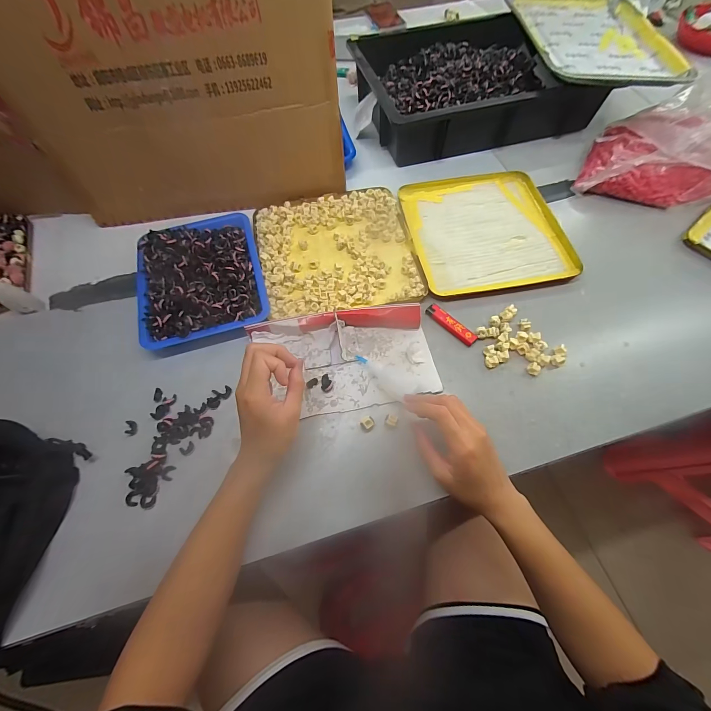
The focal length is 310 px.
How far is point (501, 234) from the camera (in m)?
0.517
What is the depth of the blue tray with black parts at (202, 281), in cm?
46.1
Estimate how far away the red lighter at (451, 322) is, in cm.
43.4
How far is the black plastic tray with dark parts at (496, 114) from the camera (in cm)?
61.6
